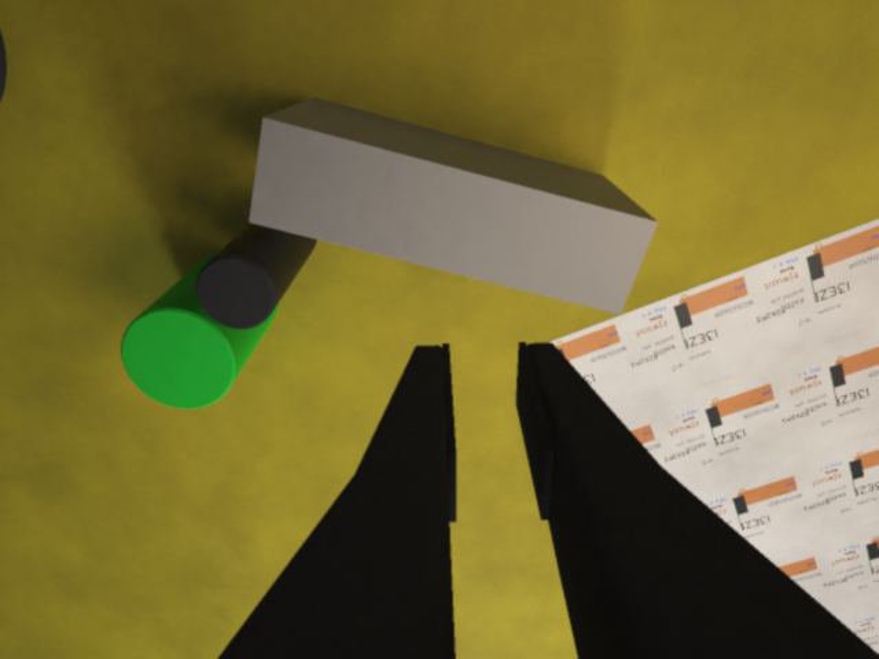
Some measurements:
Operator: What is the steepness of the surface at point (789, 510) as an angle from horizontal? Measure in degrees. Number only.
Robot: 0
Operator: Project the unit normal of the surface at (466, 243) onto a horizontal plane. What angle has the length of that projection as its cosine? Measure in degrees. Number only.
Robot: 90
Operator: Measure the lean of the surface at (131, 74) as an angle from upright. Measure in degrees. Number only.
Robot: 90
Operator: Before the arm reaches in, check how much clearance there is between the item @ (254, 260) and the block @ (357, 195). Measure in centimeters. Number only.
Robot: 1.4
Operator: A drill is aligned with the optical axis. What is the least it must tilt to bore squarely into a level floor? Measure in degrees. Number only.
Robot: 24
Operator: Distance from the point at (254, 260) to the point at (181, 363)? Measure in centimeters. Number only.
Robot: 5.7
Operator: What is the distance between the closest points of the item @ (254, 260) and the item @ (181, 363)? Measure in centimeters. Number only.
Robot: 0.7
